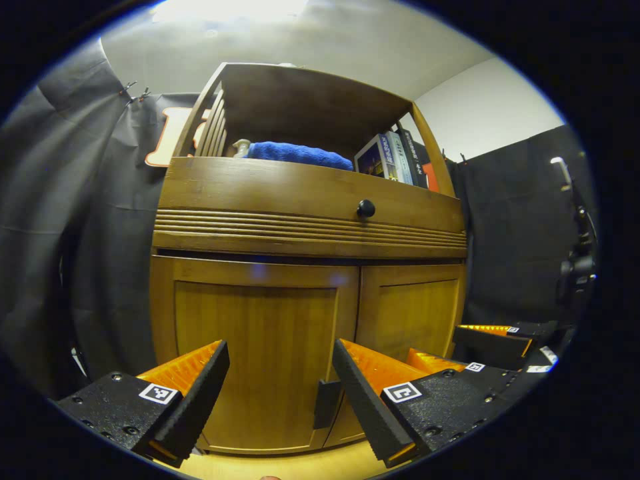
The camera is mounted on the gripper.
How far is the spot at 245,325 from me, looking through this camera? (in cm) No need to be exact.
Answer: Roughly 23 centimeters.
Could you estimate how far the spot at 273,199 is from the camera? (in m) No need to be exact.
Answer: It's 0.26 meters away.
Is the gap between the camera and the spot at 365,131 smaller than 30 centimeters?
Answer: No
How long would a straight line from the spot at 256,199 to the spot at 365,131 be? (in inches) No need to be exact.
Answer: It's about 24 inches.
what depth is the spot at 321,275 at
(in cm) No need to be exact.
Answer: Maybe 27 centimeters.
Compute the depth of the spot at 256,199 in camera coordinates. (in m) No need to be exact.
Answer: The camera is 0.25 meters from the spot at 256,199.
